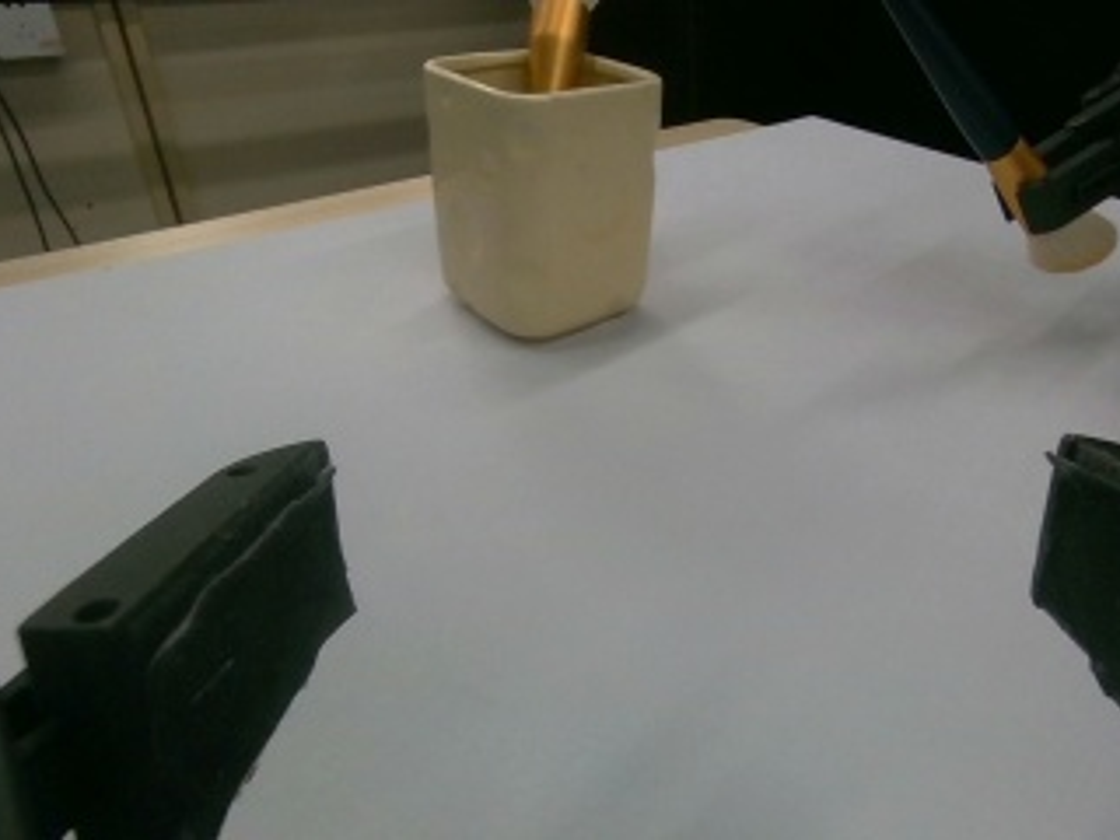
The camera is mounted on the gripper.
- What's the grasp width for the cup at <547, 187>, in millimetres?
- 95 millimetres
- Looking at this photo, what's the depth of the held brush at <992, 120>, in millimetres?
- 302 millimetres
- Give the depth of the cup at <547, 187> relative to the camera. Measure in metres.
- 0.300 metres
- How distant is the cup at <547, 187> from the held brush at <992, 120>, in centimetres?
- 18.0 centimetres
